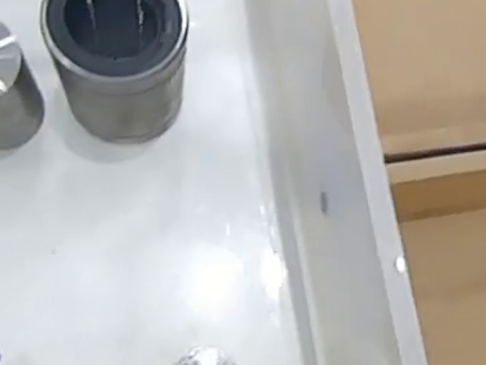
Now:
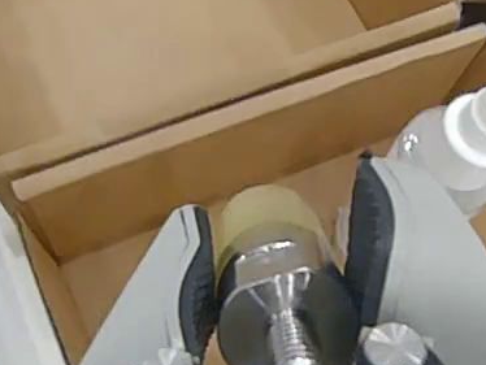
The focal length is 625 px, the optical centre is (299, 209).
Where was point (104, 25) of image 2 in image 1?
[411, 7]
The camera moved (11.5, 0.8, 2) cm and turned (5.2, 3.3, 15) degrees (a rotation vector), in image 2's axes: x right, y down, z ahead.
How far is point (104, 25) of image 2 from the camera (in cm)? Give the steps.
Match in image 1: (411, 7)
Lens distortion: small
Corrected for the turn = (411, 7) rotated by (-5.2, -3.3, -15) degrees = (325, 52)
Disparity in x = 325 - 104 = 221 px
Pixels from centre = 325 - 299 = 26 px
Depth = (focal length * move right - pixels from centre * move ahead) / disparity = (625 * 11.5 - 26 * 2) / 221 = (7187.5 - 52) / 221 = 7135.5 / 221 = 32.3 cm
